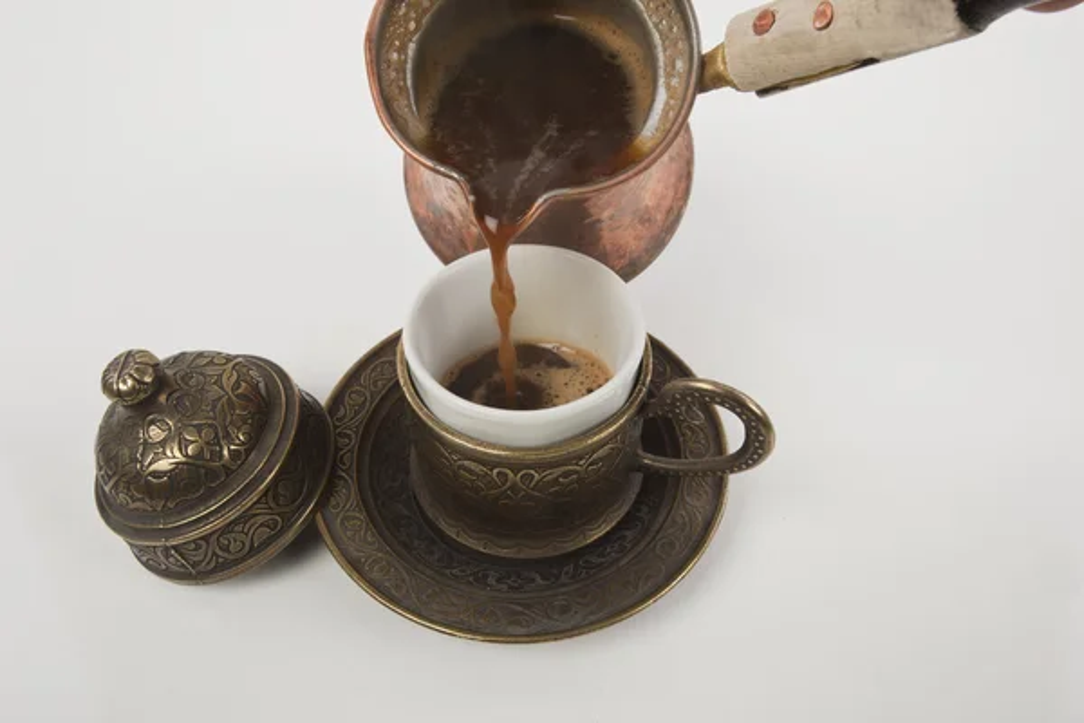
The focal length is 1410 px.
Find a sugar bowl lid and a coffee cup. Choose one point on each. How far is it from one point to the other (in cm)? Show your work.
Sugar bowl lid: pixel (206, 461), depth ≈ 36.9 cm
Coffee cup: pixel (560, 441), depth ≈ 35.5 cm
Offset across the image ≈ 9.3 cm
Depth offset = 36.9 - 35.5 = 1.4 cm
Straight-line distance = √(offset across the image² + depth offset²) = √(9.3² + 1.4²) = 9.4 cm
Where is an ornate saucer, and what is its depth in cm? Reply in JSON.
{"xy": [494, 582], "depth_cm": 37.6}
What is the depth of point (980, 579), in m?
0.41
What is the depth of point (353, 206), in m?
0.52
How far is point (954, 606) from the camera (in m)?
0.40
